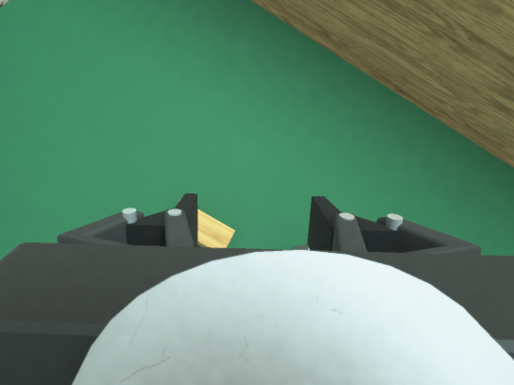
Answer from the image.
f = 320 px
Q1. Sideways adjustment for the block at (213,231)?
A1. left: 27 millimeters

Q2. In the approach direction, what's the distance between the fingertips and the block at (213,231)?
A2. 195 millimeters

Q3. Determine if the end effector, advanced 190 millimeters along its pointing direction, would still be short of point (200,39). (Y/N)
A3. Y

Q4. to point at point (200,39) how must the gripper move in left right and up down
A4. left: 53 millimeters and up: 97 millimeters

